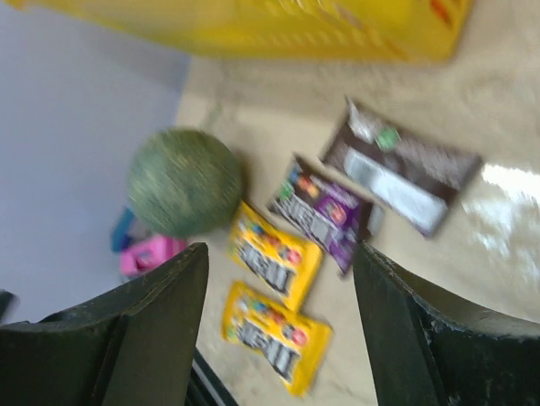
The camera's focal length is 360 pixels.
A straight line from the surface at x=63, y=255 to the surface at x=173, y=17 would be 447 mm long.
The surface at x=63, y=255 sits 584 mm from the camera.
The distance separating the surface at x=429, y=341 and the surface at x=133, y=146 is roughly 596 mm.
Between the surface at x=133, y=146 and the surface at x=173, y=17, the one that comes first in depth is the surface at x=173, y=17.
In camera coordinates, the surface at x=285, y=402 has a depth of 324 mm.
The z-distance from the camera to the surface at x=159, y=198 is 338 mm.
From the lens, the surface at x=106, y=392 is about 66 mm away.
